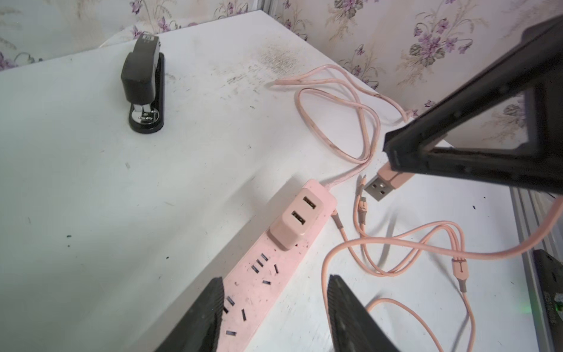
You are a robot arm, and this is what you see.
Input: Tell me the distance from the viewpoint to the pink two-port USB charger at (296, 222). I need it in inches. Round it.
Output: I'd say 6 inches.
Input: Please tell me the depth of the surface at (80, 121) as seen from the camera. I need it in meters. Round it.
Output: Depth: 0.22 meters.
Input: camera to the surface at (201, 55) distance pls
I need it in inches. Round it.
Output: Roughly 14 inches from the viewpoint.
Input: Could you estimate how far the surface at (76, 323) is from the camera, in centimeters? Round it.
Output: I'd say 15 centimeters.
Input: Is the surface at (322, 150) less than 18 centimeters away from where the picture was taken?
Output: no
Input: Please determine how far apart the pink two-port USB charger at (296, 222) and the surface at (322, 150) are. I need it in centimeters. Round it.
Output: Around 18 centimeters, point to point.
